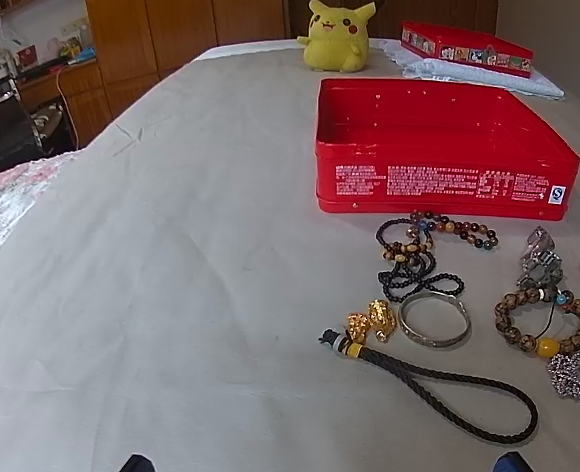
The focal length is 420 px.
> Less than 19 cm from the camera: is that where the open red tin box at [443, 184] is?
no
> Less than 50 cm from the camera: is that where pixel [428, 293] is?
yes
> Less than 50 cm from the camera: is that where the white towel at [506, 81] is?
no
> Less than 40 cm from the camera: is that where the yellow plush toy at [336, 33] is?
no
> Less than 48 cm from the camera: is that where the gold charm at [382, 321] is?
yes
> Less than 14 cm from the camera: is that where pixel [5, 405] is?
no
